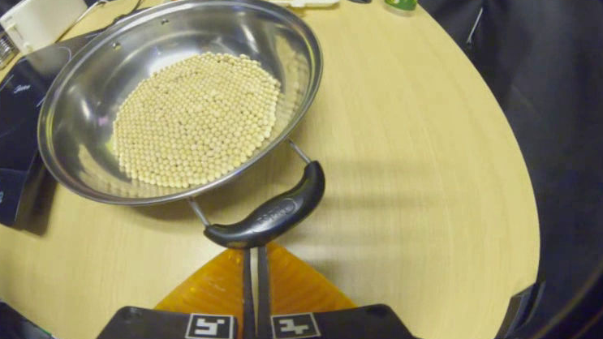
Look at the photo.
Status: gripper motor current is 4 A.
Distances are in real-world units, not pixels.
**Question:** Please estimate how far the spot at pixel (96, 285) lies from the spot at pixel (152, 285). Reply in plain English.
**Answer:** The distance separating the spot at pixel (96, 285) and the spot at pixel (152, 285) is roughly 0.063 meters.

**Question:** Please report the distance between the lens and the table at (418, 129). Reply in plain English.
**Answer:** In camera coordinates, the table at (418, 129) has a depth of 0.254 meters.

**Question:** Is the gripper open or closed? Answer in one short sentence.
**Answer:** The gripper is closed, or very nearly so.

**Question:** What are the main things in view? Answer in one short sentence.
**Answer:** A metal pan holding small round beige pieces, a black appliance and a gripper are in view on and around a wooden table.

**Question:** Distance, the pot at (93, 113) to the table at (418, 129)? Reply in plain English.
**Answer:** The actual distance between the pot at (93, 113) and the table at (418, 129) is close to 0.362 meters.

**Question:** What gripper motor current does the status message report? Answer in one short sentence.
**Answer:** The reported gripper motor current is 4 A.

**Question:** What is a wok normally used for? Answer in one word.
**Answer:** Cooking

